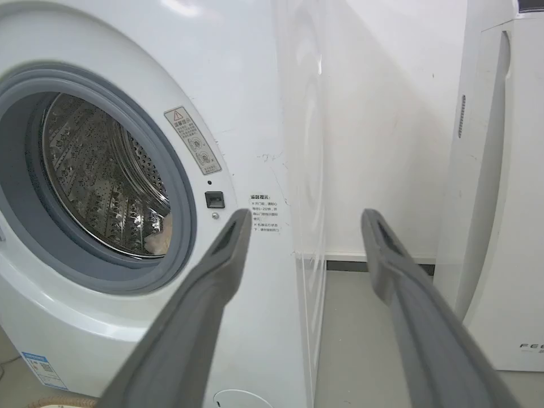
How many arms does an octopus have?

An octopus has eight arms.

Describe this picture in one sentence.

A white front-loading washing machine stands on a grey floor near a white wall, with another white appliance on the right and two grey gripper fingers in front.

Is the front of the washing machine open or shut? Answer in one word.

Open

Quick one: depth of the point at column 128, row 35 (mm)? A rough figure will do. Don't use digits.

Two hundred eighty-two millimetres.

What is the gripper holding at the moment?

The gripper isn't holding anything.

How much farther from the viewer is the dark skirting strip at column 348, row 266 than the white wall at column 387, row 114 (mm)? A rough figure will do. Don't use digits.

Two hundred twenty-two millimetres.

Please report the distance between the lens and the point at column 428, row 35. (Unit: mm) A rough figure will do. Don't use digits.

Six hundred fifteen millimetres.

